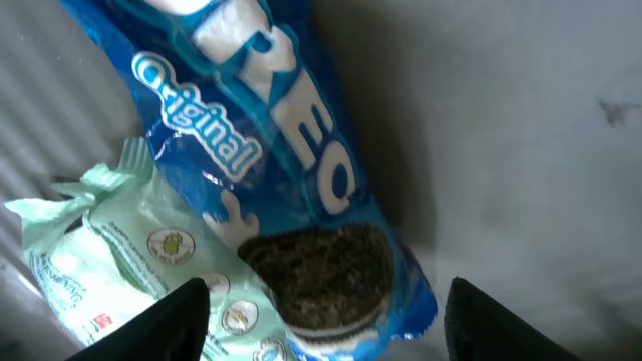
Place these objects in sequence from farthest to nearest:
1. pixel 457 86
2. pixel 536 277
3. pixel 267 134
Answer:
pixel 536 277
pixel 457 86
pixel 267 134

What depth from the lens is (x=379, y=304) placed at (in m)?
0.098

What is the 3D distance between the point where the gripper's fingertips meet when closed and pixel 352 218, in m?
0.025

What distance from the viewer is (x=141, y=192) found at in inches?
4.34

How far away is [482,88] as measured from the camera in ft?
0.347

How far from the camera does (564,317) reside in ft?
0.443

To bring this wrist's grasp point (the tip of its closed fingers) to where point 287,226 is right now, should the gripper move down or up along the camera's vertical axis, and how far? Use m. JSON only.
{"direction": "up", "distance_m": 0.021}

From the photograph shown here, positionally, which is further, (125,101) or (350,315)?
(125,101)

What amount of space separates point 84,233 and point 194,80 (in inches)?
2.78

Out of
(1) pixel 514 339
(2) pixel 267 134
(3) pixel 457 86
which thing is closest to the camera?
(1) pixel 514 339

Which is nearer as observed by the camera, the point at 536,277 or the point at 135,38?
the point at 135,38

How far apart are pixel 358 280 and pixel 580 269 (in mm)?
95

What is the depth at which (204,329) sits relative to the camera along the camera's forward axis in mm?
93

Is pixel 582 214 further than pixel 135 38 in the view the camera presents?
Yes

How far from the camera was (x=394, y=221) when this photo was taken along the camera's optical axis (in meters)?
0.129

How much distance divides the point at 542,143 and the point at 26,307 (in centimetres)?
23.7

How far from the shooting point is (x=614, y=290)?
0.419 feet

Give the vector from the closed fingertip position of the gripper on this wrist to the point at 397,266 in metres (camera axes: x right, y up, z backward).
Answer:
(0.025, 0.007, -0.008)

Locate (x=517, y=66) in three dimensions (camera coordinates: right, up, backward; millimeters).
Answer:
(61, 37, -102)

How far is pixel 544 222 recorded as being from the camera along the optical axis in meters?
0.121

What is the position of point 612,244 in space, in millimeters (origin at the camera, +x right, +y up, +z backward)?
(108, -23, -120)

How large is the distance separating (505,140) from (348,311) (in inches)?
3.07

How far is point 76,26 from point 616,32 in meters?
0.171

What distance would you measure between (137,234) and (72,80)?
0.064 meters

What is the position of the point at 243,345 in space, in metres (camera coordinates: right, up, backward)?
(-0.027, -0.055, -0.110)

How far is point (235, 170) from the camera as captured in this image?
0.087m

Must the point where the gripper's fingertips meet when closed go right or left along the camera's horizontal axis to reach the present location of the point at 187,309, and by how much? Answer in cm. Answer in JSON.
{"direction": "left", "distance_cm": 3.3}
